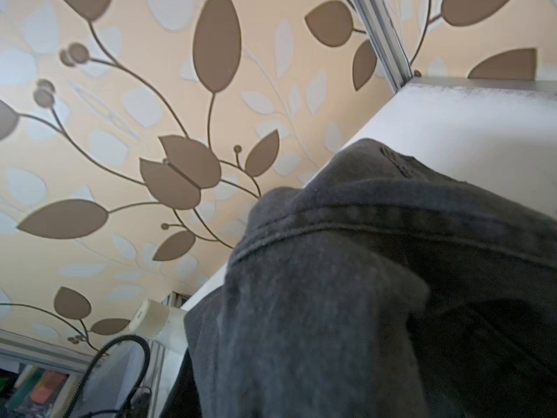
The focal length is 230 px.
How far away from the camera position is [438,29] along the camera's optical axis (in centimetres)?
35.0

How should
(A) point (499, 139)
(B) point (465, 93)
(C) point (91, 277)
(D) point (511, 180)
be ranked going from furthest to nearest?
1. (C) point (91, 277)
2. (B) point (465, 93)
3. (A) point (499, 139)
4. (D) point (511, 180)

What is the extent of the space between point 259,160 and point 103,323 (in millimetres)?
573

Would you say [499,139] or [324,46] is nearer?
[499,139]

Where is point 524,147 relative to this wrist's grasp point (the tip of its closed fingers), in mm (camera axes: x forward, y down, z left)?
(134, -108, -250)

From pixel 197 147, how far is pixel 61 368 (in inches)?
26.08

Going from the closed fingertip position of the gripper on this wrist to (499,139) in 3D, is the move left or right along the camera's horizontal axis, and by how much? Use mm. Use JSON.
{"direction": "right", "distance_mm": 247}

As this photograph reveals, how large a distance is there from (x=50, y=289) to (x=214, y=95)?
1.818 feet

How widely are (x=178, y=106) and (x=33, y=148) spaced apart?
255 mm

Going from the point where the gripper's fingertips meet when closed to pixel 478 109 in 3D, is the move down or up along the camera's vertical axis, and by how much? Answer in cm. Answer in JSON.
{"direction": "up", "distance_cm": 17.2}

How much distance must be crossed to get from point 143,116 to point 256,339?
0.484 metres

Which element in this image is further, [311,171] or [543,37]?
[311,171]

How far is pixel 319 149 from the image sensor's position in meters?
0.551

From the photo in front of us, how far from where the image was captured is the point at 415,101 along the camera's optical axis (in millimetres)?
392

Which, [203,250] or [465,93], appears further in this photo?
[203,250]

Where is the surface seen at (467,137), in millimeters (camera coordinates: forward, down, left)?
(286, -84, -238)

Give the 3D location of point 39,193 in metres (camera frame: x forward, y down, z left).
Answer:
(0.455, -0.028, 0.452)

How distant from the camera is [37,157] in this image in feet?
1.400

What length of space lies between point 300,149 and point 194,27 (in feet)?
0.958

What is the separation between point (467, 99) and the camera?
321mm

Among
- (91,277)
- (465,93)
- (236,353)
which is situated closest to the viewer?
(236,353)

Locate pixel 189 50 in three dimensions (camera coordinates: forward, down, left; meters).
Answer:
(0.414, -0.264, 0.157)

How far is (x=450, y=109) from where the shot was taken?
0.332 metres

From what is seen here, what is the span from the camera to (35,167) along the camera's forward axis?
17.04 inches

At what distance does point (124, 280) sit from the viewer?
1.927ft

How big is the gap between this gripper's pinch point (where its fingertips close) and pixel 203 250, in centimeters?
54.5

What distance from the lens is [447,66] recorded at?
0.373 m
